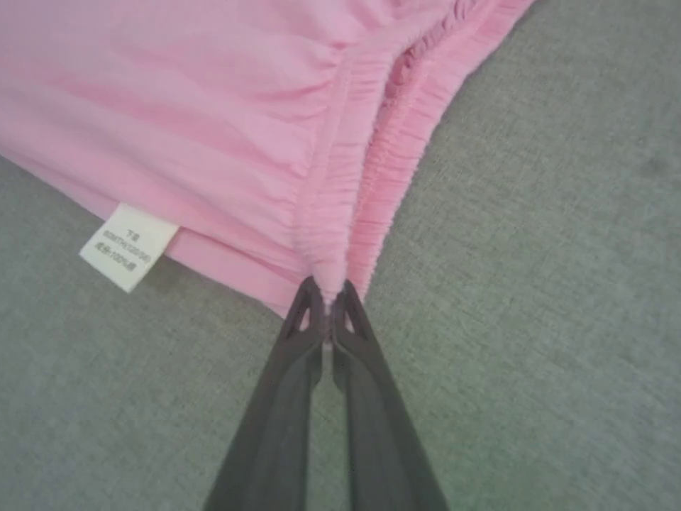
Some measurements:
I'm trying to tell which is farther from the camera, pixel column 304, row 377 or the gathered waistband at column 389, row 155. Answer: The gathered waistband at column 389, row 155
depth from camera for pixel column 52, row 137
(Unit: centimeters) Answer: 12.8 centimeters
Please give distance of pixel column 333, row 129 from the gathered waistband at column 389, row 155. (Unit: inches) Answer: 0.8 inches
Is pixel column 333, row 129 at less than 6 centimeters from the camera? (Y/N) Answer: N
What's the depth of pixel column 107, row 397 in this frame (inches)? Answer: 4.6 inches
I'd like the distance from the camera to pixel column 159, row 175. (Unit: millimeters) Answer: 120 millimeters
